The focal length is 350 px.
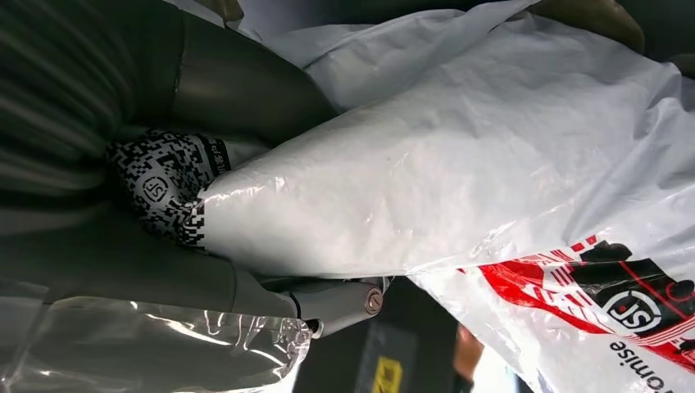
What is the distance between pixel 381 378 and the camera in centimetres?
30.9

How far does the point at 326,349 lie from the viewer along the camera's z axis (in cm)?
29.8

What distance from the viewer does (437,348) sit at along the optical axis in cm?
33.2

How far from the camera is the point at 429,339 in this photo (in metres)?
0.331
